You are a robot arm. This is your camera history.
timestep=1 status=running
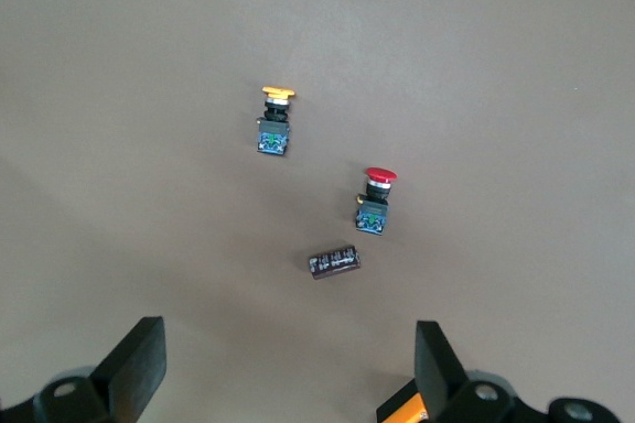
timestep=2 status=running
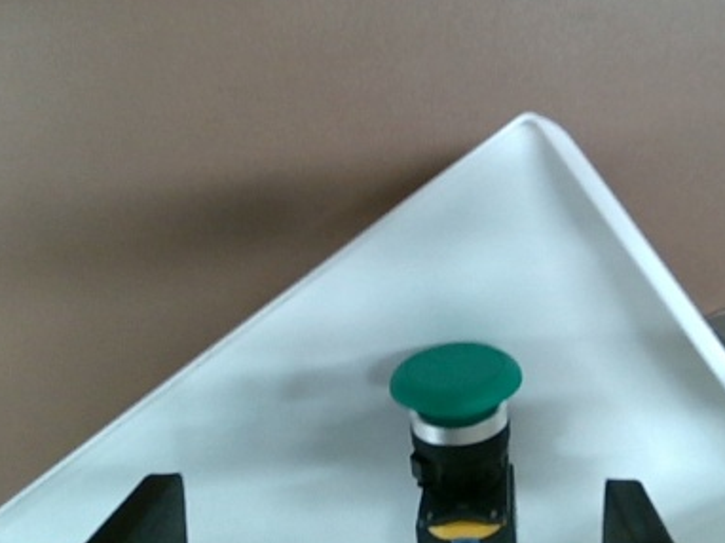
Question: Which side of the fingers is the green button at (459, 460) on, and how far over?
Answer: The off-center distance of the green button at (459, 460) from the gripper centerline is 1.4 centimetres right.

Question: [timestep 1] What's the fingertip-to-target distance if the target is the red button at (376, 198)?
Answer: The separation between the fingertips and the red button at (376, 198) measures 36.9 centimetres.

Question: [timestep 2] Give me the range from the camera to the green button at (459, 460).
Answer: The z-distance from the camera to the green button at (459, 460) is 21.0 centimetres.

